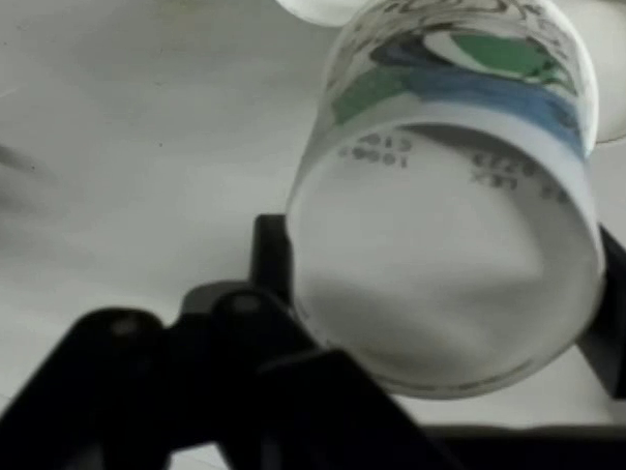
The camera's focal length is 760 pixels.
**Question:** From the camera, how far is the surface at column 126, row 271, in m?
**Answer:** ~0.628m

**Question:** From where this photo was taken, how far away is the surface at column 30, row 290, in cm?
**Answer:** ~66.1cm

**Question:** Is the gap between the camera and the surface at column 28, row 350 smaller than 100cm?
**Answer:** Yes

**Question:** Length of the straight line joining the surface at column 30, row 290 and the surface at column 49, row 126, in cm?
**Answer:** ~16.0cm

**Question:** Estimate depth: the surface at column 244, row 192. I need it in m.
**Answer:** ~0.572m

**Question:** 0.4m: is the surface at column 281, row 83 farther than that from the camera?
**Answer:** Yes

